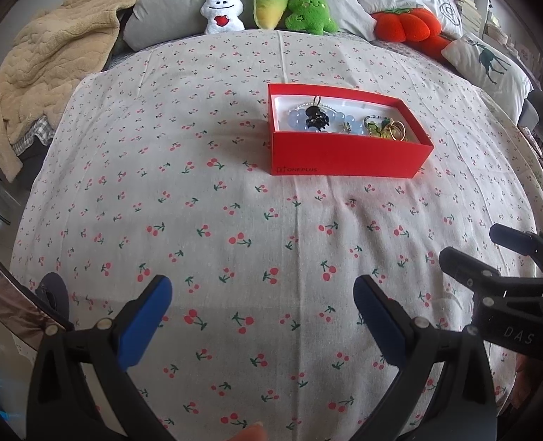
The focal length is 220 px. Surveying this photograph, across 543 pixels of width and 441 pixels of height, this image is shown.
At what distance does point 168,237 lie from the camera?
0.178 m

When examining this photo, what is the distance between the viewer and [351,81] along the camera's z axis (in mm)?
313

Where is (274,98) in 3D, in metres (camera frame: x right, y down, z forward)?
(0.005, -0.136, 0.216)

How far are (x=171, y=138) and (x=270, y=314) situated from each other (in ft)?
0.766

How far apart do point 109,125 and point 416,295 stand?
49.1 centimetres

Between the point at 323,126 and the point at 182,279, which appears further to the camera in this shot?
the point at 323,126

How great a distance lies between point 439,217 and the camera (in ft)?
0.634

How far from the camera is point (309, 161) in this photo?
0.201m

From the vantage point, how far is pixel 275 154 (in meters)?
0.193

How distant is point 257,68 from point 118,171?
0.979 feet

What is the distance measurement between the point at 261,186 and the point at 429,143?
0.637ft

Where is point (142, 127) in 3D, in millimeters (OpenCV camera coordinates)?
(-193, -141, 265)

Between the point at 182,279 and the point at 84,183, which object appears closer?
the point at 182,279

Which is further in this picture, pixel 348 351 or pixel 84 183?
pixel 84 183

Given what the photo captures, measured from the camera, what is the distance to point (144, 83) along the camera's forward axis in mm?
328

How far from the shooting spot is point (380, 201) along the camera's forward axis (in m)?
0.204

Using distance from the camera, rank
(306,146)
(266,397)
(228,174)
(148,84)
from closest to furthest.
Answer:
(266,397)
(306,146)
(228,174)
(148,84)

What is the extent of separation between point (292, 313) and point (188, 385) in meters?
0.098

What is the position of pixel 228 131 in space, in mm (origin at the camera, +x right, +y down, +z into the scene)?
(-50, -106, 240)

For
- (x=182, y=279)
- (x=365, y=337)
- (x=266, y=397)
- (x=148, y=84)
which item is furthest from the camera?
(x=148, y=84)

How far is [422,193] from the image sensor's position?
211 millimetres

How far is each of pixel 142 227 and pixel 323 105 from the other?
23.7 centimetres

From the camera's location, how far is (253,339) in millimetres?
138
